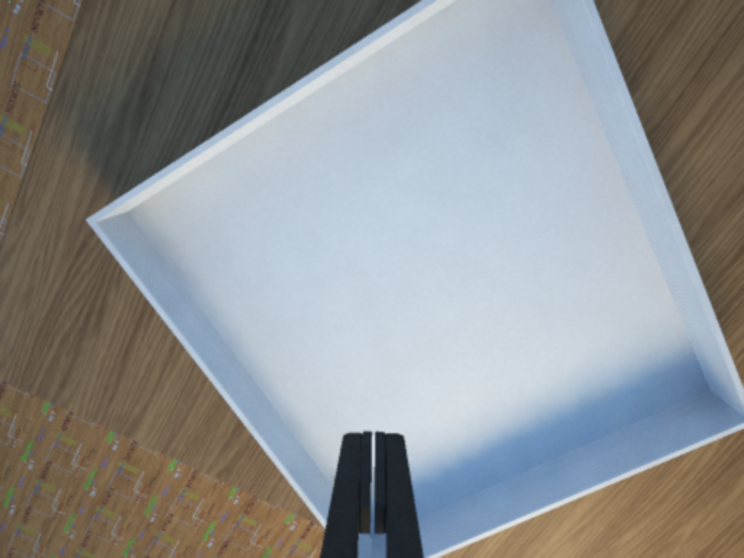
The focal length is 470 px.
- Next target the surface at <484, 452>: what gripper-frame move gets the fingertips there in inches?
- 3.3 inches right / 6.4 inches down / 7.7 inches forward.
- How far from the tips of my gripper is the tray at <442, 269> in inches?
- 8.0 inches.
- Is the separation between the surface at <567, 266> and the tool tip below 7.1 inches?
- No.
